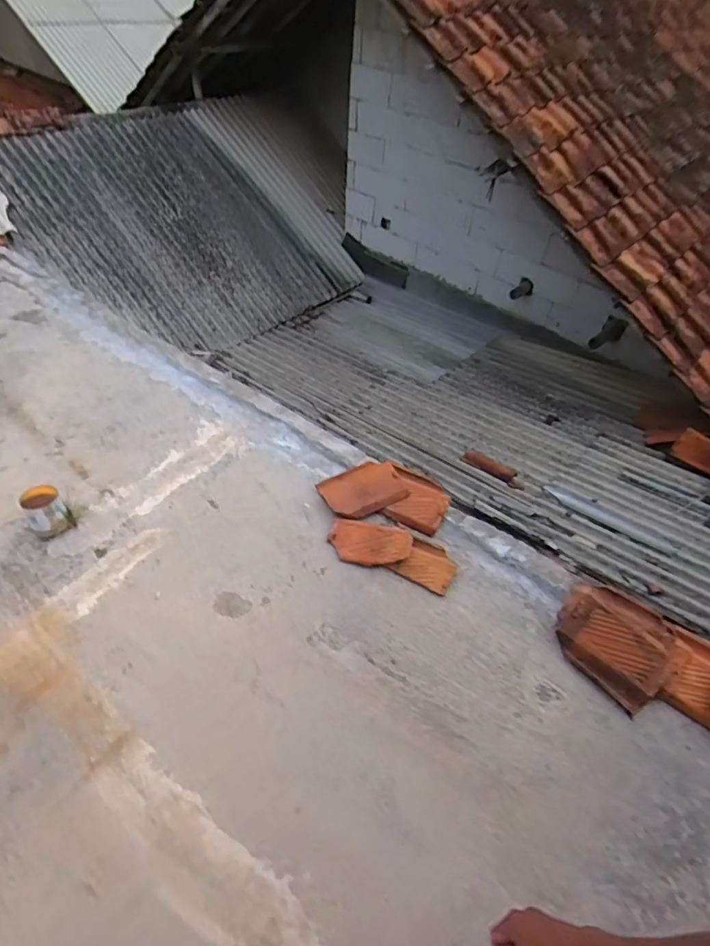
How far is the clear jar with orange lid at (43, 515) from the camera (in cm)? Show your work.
Edges: (33, 487), (57, 536)
Physical size ≈ 18.1 cm
Size in pixels = √((57 - 33)² + (536 - 487)²) = 55 px
Focal length ≈ 500 px
Distance from the camera = focal length × physical size / size in pixels = 500 × 18.1 / 55 = 164.5 cm
